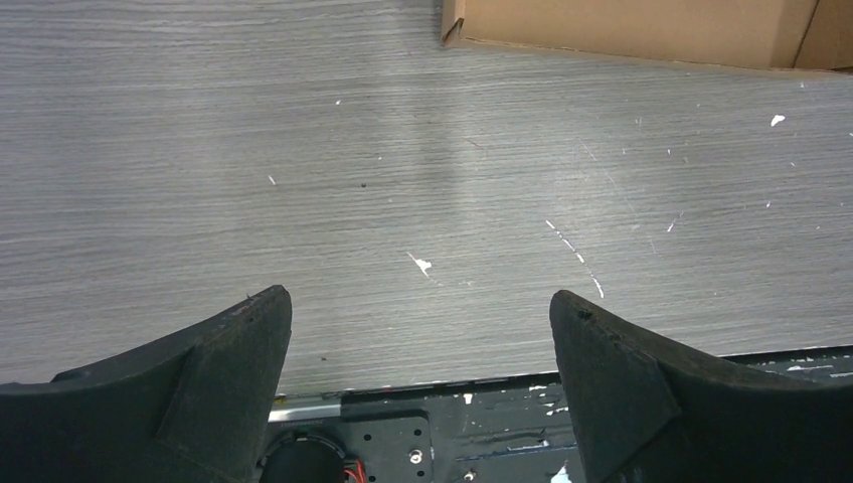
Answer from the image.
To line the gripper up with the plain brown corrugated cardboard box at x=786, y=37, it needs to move 10.0 inches to the right.
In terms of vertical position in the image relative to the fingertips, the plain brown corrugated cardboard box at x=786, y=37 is further up.
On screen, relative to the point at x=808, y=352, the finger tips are higher.
